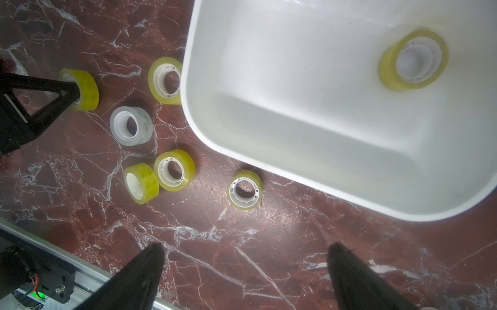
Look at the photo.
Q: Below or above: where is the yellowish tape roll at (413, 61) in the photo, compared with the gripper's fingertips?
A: Above
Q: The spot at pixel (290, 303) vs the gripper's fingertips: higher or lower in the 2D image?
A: Lower
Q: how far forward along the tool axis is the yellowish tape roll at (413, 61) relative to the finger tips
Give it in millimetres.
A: 124 millimetres
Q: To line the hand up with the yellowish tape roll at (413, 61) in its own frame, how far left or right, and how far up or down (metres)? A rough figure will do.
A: Right by 0.16 metres, up by 0.09 metres
